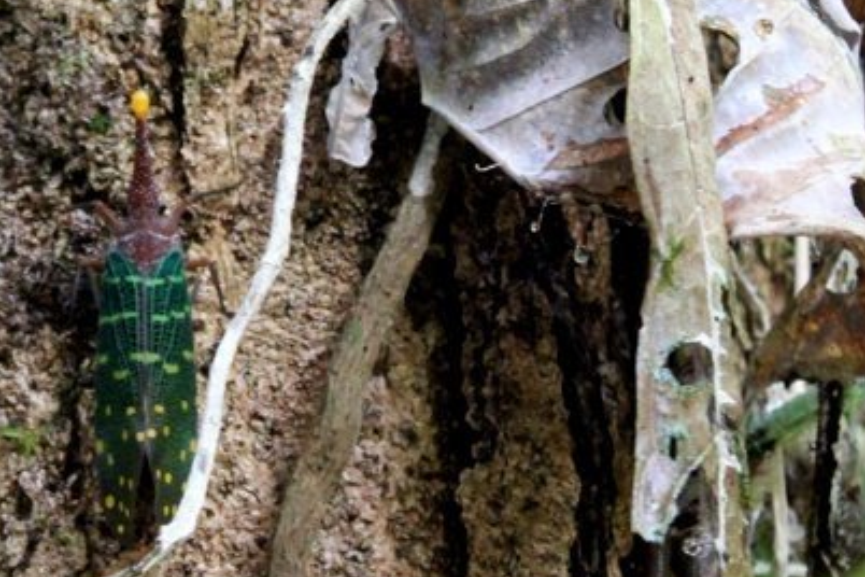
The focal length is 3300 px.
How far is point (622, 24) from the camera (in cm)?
36.0
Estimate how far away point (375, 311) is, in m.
0.363
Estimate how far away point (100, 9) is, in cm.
36.9
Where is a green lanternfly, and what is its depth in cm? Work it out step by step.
Location: (145, 356)
Opposite edges: (140, 530), (145, 93)
Apparent span = √((145 − 140)² + (530 − 93)²) = 437 px
Real span ≈ 4.7 cm
Depth = focal length × real span ÷ apparent span = 3300 × 4.7 ÷ 437 = 35.5 cm
